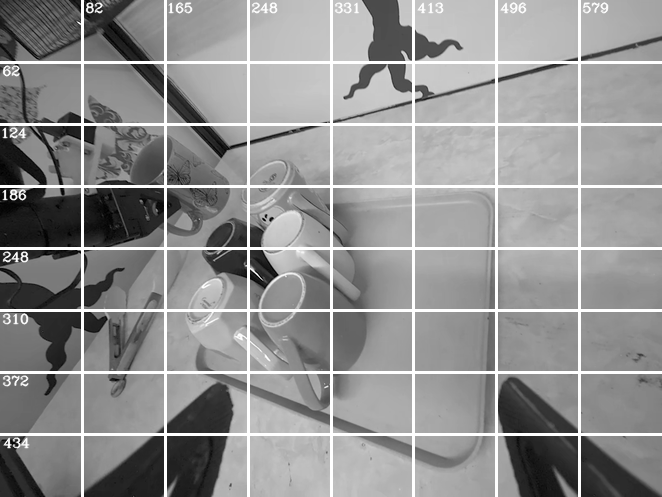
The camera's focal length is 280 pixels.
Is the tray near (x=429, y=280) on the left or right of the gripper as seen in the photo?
Right, judging by the image.
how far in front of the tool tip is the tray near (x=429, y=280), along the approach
Still 207 mm.
